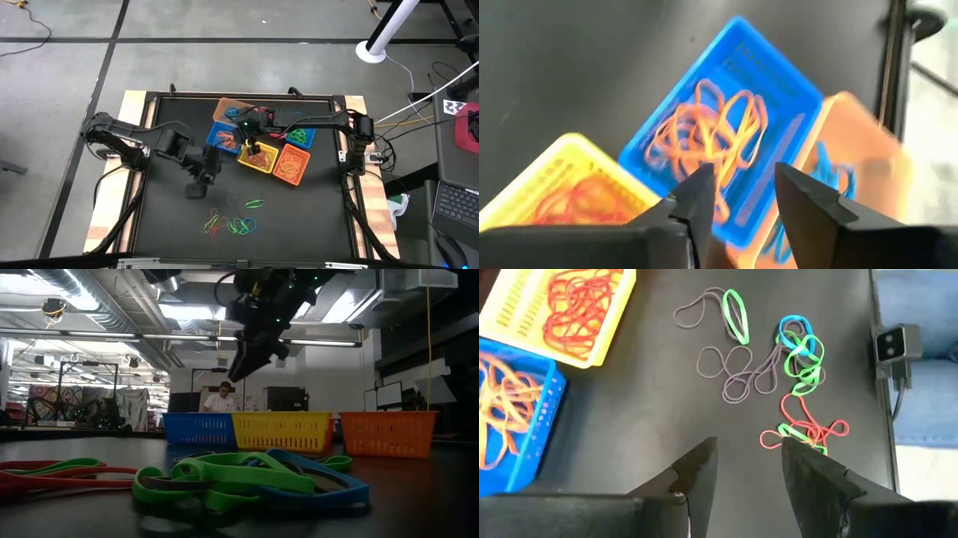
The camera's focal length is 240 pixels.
the yellow basket @ (561, 310) left or right of hand ... left
the blue basket @ (512, 430) left or right of hand ... left
camera range to the blue basket @ (512, 430) ... 26.7 cm
the yellow basket @ (561, 310) distance along gripper axis ... 21.8 cm
